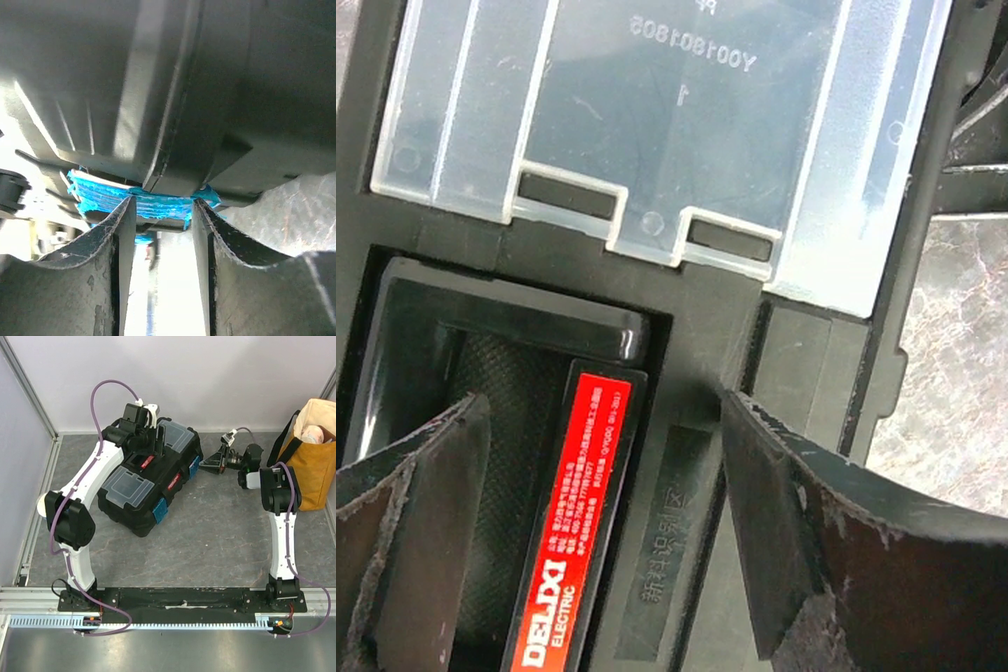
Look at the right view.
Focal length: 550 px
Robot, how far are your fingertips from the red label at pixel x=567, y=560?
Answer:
Measured at the fingertips, my distance to the red label at pixel x=567, y=560 is 1.7in.
